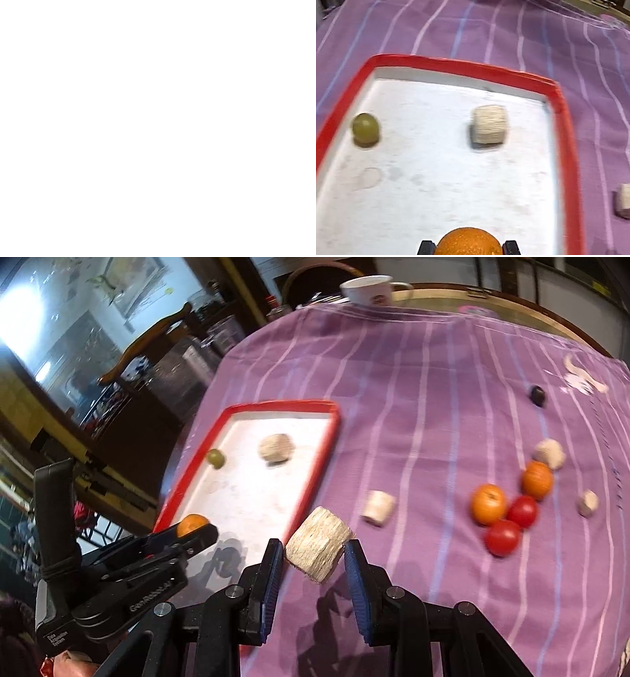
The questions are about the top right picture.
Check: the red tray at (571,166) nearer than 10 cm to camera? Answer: nope
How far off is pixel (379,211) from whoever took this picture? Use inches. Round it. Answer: 7 in
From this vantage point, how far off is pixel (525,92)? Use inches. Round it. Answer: 11 in
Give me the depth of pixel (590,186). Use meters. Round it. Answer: 0.22 m
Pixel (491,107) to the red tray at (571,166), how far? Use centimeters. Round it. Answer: 8 cm
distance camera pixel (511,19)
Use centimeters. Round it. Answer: 42 cm
